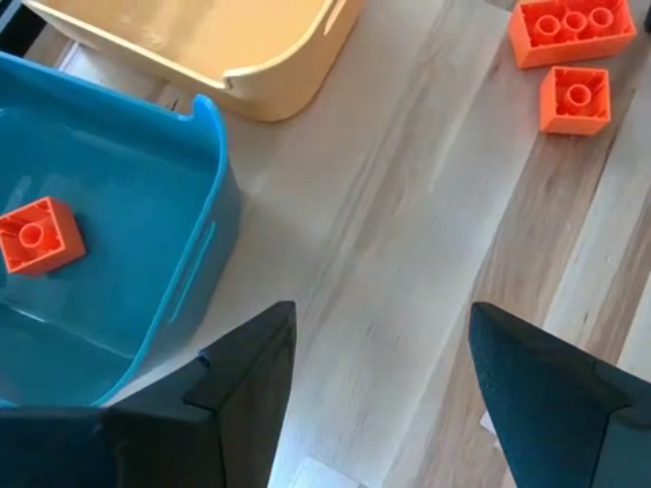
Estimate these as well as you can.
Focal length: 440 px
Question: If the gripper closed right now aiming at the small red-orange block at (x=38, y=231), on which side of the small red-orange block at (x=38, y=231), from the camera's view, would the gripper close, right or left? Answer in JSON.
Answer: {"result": "right"}

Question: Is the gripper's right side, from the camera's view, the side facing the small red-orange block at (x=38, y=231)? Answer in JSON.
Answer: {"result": "no"}

